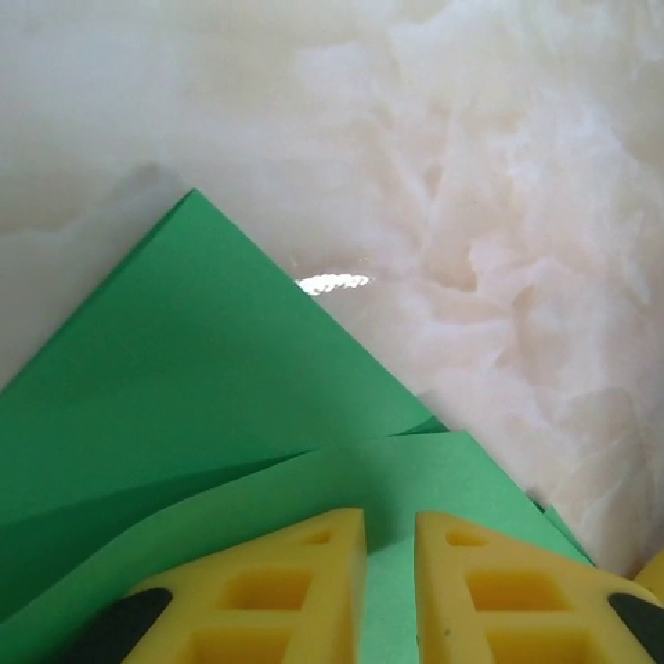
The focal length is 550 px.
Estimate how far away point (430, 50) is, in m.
0.096
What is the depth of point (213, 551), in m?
0.077
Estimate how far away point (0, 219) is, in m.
0.061
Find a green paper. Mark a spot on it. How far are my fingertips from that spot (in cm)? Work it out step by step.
Where the fingertips would meet: at (390, 535), depth: about 9.4 cm
Green paper: at (198, 365), depth: about 7.5 cm
Forward = object depth - fingertip depth = 7.5 - 9.4 = -1.9 cm
Right of the fingertips: about -2.7 cm
Down from the fingertips: about -3.0 cm
Straight-line distance = sqrt(forward^2 + right^2 + down^2) = sqrt((-1.9)^2 + (-2.7)^2 + (-3.0)^2) = 4.5 cm
